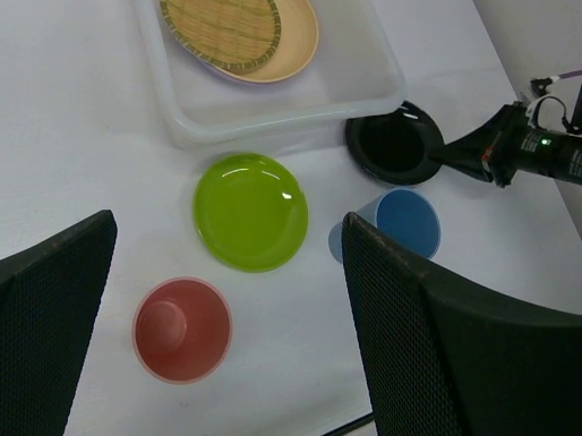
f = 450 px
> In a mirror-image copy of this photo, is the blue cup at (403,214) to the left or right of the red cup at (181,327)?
left
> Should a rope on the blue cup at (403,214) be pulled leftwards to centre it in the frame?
yes
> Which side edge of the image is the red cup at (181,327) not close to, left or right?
right
